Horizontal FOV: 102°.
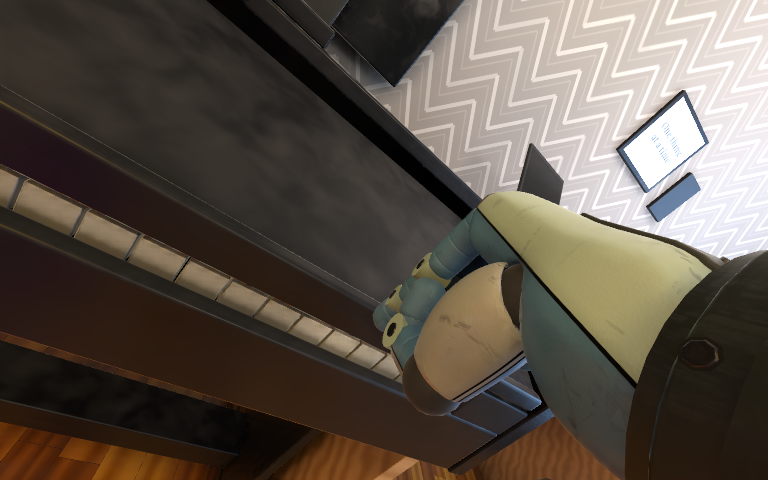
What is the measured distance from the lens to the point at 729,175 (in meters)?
0.84

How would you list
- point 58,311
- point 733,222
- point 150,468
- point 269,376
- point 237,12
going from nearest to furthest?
1. point 58,311
2. point 269,376
3. point 237,12
4. point 150,468
5. point 733,222

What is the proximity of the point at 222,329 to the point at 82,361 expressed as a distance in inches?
30.41

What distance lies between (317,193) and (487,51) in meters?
0.57

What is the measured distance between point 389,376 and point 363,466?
0.929ft

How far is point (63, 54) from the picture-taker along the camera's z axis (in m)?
0.14

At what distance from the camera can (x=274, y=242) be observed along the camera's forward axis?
0.524 feet

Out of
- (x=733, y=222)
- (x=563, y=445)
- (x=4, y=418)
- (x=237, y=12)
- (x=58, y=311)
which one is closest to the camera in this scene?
(x=58, y=311)

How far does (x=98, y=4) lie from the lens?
0.556 ft

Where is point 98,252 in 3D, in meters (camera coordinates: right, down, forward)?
(-0.134, 0.006, 0.147)

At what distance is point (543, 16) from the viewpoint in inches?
23.06

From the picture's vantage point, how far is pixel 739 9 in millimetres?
629

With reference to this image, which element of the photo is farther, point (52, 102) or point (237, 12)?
point (237, 12)

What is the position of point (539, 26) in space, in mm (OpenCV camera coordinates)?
(295, -405, 593)

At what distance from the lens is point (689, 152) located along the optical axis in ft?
2.53

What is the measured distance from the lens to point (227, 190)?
16.0 cm

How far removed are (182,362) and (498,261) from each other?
185 mm

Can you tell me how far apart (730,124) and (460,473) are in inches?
40.45

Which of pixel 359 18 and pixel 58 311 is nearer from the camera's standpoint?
pixel 58 311

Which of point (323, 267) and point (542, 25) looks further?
point (542, 25)

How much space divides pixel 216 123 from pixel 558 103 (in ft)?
2.36

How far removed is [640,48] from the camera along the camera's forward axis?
2.099 feet

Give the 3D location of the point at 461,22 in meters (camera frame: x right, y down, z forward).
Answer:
(0.142, -0.398, 0.572)
